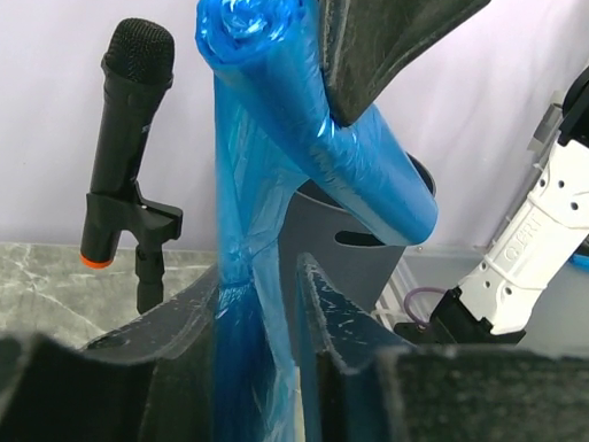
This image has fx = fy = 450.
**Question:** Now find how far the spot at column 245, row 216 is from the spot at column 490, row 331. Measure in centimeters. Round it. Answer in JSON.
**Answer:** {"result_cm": 41}

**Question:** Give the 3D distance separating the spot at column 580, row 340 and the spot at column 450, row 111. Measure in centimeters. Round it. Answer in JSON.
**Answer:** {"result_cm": 41}

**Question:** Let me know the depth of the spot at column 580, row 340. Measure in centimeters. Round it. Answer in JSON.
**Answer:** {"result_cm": 70}

